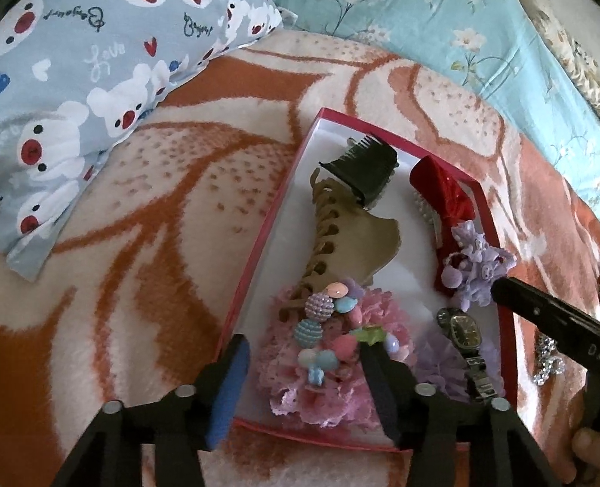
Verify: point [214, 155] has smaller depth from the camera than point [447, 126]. yep
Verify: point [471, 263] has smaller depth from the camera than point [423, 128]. yep
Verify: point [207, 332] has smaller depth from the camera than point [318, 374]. nope
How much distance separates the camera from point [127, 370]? From the lens, point [127, 370] is about 13.2 cm away.
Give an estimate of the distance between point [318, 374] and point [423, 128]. Going straight from point [318, 374] to point [423, 128] covers 38.9 cm.
